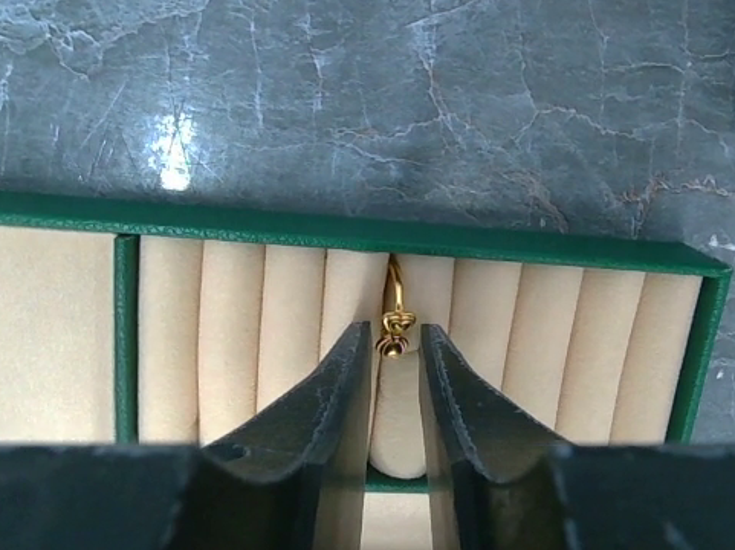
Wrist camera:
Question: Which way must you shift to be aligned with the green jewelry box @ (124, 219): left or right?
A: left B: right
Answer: A: left

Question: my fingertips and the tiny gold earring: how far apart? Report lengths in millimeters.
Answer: 4 millimeters

